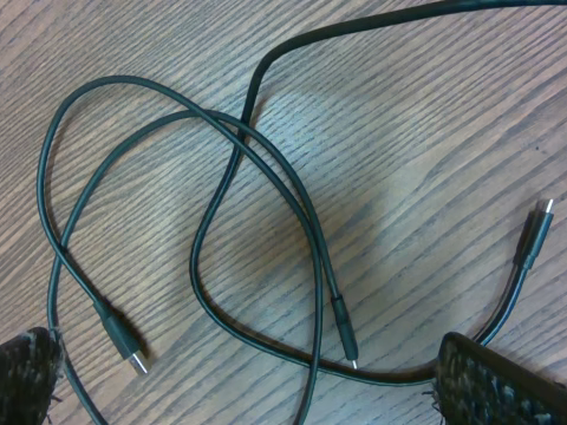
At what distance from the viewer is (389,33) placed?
0.664ft

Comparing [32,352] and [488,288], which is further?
[488,288]

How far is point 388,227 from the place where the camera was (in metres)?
0.21

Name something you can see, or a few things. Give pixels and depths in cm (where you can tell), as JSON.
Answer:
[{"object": "cables", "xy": [213, 208]}, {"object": "small plug", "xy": [352, 348], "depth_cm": 20.8}, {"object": "flat plug", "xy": [129, 355], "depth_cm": 21.0}]

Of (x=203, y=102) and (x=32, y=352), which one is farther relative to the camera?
(x=203, y=102)

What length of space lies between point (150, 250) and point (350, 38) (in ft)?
0.52

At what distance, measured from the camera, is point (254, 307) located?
0.700 feet

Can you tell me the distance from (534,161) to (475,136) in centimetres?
3.2

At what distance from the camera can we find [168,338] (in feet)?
0.71

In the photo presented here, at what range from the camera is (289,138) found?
8.16 inches

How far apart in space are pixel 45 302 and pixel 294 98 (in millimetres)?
188

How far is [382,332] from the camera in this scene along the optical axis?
212mm

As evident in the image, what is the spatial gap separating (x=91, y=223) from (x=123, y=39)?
0.349 feet

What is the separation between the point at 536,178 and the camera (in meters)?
0.20

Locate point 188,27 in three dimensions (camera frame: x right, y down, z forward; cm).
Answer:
(-5.2, -10.2, 20.6)

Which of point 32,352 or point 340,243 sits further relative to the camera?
point 340,243

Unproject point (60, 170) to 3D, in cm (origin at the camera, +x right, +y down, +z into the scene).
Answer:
(-13.0, -2.5, 21.3)

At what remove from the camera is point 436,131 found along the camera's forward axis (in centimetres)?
20.4
